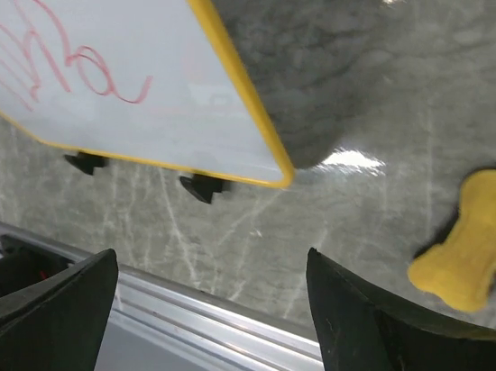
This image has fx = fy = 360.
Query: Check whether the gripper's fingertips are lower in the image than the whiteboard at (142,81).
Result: Yes.
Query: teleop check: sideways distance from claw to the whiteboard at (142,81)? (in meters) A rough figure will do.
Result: My estimate is 0.04 meters to the left.
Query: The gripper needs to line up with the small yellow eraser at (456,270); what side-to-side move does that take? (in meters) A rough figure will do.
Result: 0.12 meters to the right, more or less.
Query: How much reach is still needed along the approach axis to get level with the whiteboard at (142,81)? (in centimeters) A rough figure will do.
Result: About 8 centimeters along the axis.
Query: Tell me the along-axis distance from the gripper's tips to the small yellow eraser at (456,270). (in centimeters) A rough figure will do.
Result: Estimated 1 centimeter.
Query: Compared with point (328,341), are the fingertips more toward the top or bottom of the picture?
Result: The fingertips are closer to the top edge than point (328,341).
